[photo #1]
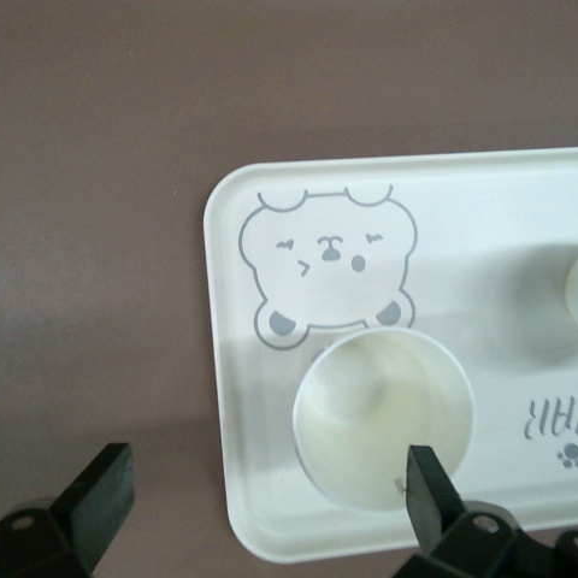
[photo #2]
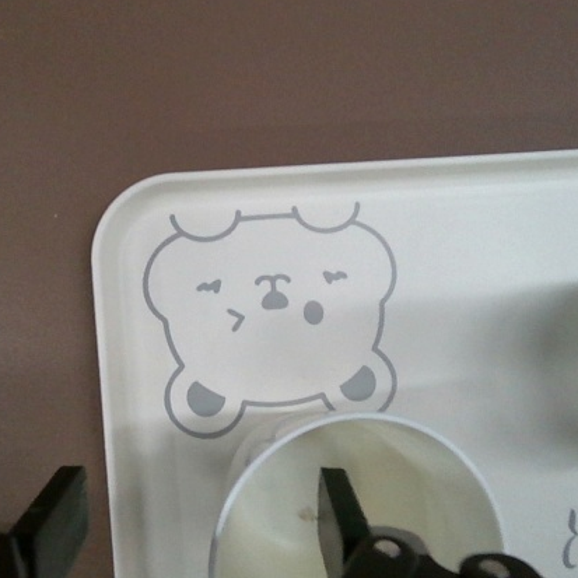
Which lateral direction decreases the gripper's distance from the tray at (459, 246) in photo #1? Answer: right
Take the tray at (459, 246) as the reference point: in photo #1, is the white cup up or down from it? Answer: down
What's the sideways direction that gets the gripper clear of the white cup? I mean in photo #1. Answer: left
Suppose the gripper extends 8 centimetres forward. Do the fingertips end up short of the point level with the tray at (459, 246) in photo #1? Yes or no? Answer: Yes.
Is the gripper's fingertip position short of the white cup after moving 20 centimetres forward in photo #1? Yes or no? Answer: No.
